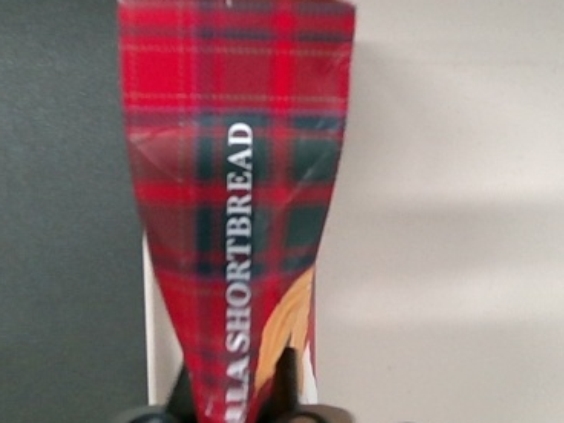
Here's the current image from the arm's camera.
How far is the red cookie box at (236, 252) from me, looking through this camera in inches? -> It's about 4.4 inches away.
Please compute the straight-line distance between the red cookie box at (236, 252) and point (402, 17). Measure in inches. -> approx 6.7 inches
Does the camera see point (348, 62) from a shorter distance than point (402, 17)? Answer yes or no. -> yes
Is the separation between point (552, 408) and the camera under 20 inches? Answer yes or no. -> yes
Please report the distance between the lens and point (245, 275). Measure in inches. -> I'd estimate 4.5 inches.
I'm trying to tell which is farther from the camera, point (72, 163) or point (270, 192). -> Point (72, 163) is more distant.
Please tell me the depth of point (81, 218) as seen from the camera. Measure in inches. -> 9.4 inches or so.
Between point (270, 192) and point (81, 218), how far is it in inches? -> Close to 5.9 inches.
